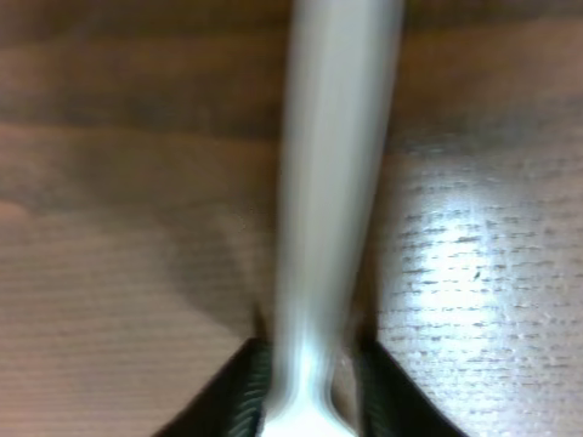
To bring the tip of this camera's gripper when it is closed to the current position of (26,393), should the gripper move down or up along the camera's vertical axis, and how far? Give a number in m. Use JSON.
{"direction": "down", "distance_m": 0.018}

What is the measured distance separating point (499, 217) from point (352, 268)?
0.029m

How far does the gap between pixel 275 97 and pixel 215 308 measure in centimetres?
5.1

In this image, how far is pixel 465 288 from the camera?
7.9 cm

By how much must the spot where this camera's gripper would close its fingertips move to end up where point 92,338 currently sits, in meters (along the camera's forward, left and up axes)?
(0.006, 0.053, 0.004)

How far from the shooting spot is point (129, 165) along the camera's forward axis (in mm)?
73

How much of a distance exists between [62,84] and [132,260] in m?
0.037

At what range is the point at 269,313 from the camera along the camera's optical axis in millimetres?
88

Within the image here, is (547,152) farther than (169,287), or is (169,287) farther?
(169,287)

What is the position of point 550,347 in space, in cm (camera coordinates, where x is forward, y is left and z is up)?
(8.5, -5.8, -2.9)

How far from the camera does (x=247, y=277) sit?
0.274ft

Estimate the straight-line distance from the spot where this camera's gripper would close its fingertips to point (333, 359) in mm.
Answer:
7

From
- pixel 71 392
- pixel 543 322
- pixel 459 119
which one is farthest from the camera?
pixel 71 392

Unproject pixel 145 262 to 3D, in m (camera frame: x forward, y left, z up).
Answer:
(0.085, 0.031, -0.009)

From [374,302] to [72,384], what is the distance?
9.1 cm

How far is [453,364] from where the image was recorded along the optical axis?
0.091m

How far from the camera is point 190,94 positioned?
2.52 inches

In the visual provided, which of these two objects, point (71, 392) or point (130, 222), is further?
point (71, 392)

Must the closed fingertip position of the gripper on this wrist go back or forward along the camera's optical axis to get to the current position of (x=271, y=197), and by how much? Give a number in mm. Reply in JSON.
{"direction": "back", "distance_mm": 23}

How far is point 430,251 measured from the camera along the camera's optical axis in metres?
0.075

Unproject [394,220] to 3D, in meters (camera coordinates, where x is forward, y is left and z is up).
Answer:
(0.072, -0.019, 0.000)

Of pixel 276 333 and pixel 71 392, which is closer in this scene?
pixel 276 333

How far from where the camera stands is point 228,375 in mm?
72

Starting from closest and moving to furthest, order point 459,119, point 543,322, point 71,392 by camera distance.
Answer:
point 459,119
point 543,322
point 71,392

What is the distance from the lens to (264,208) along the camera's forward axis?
0.240 feet

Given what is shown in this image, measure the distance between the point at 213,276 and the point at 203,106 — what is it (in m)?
0.037

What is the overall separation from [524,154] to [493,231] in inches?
0.60
